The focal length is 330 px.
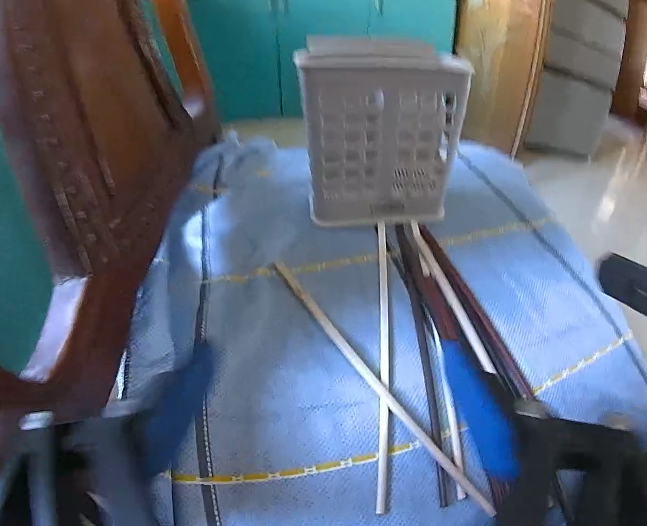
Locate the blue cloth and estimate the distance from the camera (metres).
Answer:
(288,393), 0.190 metres

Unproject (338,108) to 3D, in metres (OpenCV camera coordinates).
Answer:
(0.011, -0.116, 0.232)

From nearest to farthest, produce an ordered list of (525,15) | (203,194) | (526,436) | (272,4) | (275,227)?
(526,436) → (275,227) → (203,194) → (525,15) → (272,4)

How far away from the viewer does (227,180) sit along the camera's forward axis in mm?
357

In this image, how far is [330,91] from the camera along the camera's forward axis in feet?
0.725

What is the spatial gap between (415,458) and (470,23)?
1639 millimetres

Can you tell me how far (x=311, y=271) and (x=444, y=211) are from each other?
16.0cm

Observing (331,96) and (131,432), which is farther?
(331,96)

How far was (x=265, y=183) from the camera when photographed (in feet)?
1.159

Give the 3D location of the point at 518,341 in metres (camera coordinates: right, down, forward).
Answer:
(0.142, 0.058, 0.209)

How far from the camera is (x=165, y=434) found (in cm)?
7.5

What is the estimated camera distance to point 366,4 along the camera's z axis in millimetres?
1153

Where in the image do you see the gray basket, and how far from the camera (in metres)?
(380, 133), 0.249 metres

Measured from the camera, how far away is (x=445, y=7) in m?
1.140

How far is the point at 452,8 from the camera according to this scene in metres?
1.141

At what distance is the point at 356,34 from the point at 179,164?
4.641ft

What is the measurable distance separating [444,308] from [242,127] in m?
1.582

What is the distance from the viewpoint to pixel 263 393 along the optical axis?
0.189m

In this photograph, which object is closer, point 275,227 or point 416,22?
point 275,227
